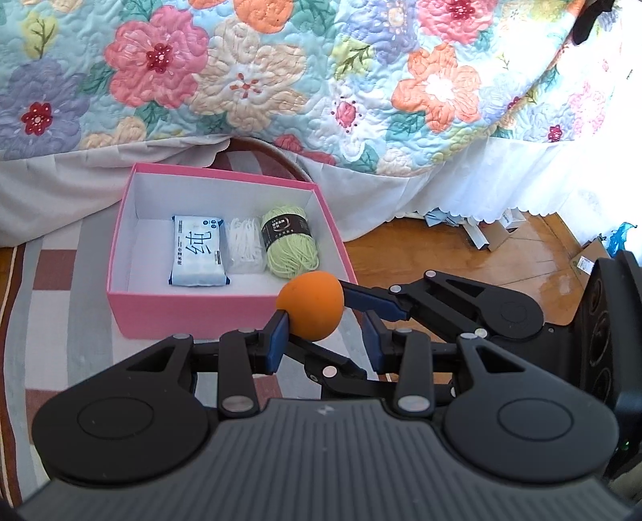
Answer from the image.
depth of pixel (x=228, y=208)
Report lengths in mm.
449 mm.

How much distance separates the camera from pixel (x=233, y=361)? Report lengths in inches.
3.1 in.

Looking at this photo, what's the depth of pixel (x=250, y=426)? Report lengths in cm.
5.2 cm.

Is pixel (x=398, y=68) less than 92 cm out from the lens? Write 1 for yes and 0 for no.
1

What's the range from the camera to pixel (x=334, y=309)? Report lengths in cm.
15.9 cm.

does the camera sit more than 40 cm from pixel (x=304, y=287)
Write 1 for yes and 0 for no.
0

